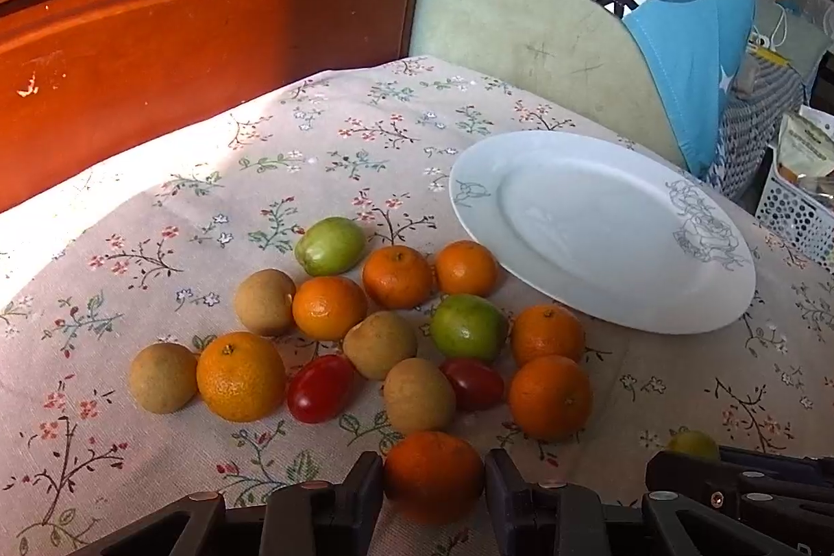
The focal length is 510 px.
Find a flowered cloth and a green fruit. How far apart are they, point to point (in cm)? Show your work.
Flowered cloth: at (24, 448), depth ~ 15.1 cm
Green fruit: at (332, 244), depth ~ 23.3 cm
Gap across the image ~ 14.5 cm
Depth gap = 23.3 - 15.1 = 8.2 cm
Distance = sqrt(gap across the image**2 + depth gap**2) = sqrt(14.5**2 + 8.2**2) = 16.7 cm
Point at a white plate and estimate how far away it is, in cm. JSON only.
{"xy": [595, 223], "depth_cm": 30.5}
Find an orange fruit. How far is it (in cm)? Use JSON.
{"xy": [240, 368], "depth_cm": 16.8}
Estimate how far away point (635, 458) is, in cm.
19.7
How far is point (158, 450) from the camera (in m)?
0.17
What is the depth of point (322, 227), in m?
0.24
